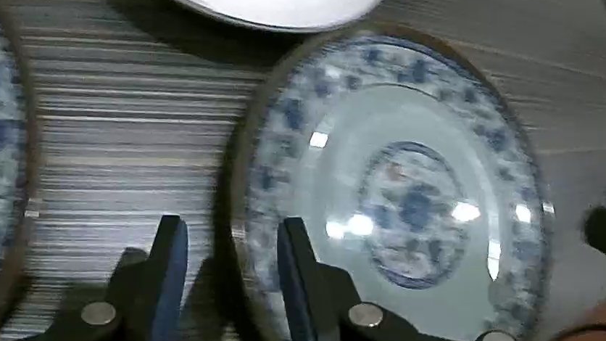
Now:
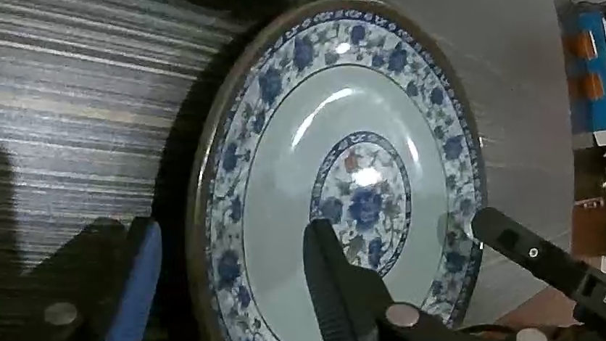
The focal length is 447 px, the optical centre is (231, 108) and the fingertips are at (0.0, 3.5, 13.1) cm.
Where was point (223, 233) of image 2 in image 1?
[268, 243]
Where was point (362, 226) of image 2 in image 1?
[416, 229]
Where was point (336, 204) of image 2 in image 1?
[383, 210]
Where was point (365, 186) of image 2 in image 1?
[412, 191]
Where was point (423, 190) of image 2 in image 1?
[476, 186]
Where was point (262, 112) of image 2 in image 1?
[292, 139]
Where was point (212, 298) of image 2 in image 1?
[262, 299]
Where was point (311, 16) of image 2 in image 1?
[318, 49]
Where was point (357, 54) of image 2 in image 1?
[377, 74]
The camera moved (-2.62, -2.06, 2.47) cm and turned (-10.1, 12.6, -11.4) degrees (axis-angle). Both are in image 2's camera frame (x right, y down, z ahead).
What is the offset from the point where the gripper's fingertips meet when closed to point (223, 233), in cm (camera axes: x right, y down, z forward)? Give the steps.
Match in image 1: (268, 243)
Lens distortion: small
Without the rotation = (268, 243) rotated by (10.1, -12.6, 11.4) degrees = (151, 157)
Shift in y = 157 − 233 = -76 px
Pixels from centre = 157 − 108 = 49 px
Depth = (focal length × move down − pixels from centre × move ahead) / shift = (447 × (-2.06) − 49 × 2.47) / (-76) = (-920.82 − 121.03) / (-76) = -1041.85 / (-76) = 13.7 cm
Right of the camera = (x − centre x) × depth / focal length = (223 − 231) × 13.7 / 447 = -0.2 cm
Down from the camera = (y − centre y) × depth / focal length = (233 − 108) × 13.7 / 447 = 3.8 cm
From the fingertips = (right, down, depth) − fingertips = (-0.2, 3.8, 13.7) − (0.0, 3.5, 13.1) = (-0.2, 0.3, 0.6) cm
If I closed now, would that point be between the fingertips? maybe
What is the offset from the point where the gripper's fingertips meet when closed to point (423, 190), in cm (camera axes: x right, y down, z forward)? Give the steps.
Match in image 1: (476, 186)
Lens distortion: too large to triangulate
Estimated depth ≈ 22.1 cm
Right of the camera ≈ 10.3 cm
Down from the camera ≈ 4.4 cm
From the fingertips = (right, down, depth) − fingertips = (10.3, 4.4, 22.1) − (0.0, 3.5, 13.1) = (10.3, 0.9, 9.0) cm
If I closed now, would that point be between the fingertips? no
